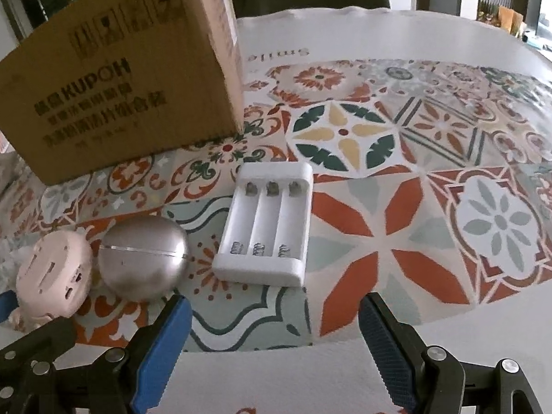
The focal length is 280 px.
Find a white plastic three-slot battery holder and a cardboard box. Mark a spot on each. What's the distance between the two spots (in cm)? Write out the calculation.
White plastic three-slot battery holder: pixel (263, 248), depth ≈ 14.7 cm
Cardboard box: pixel (134, 70), depth ≈ 15.1 cm
Gap across the image ≈ 14.7 cm
Depth gap = 15.1 − 14.7 = 0.4 cm
Total distance = √(gap across the image² + depth gap²) = √(14.7² + 0.4²) = 14.7 cm
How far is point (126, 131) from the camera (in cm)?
19.4
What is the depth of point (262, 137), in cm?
21.0
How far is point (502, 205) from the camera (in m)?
0.145
